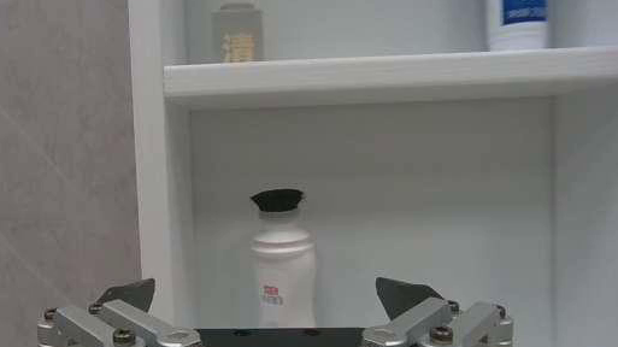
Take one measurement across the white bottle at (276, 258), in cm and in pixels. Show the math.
Real size ≈ 3.8 cm
Edges: (253, 258), (315, 258)
Size in the image = 315 - 253 = 62 px
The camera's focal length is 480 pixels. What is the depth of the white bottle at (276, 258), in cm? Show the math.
Distance = focal length * real size / size in the image = 480 * 3.8 / 62 = 29.4 cm
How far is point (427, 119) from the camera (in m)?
0.35
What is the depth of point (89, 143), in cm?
36.9
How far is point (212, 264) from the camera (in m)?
0.36
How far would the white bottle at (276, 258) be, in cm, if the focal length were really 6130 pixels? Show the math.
Distance = focal length * real size / size in the image = 6130 * 3.8 / 62 = 375.7 cm
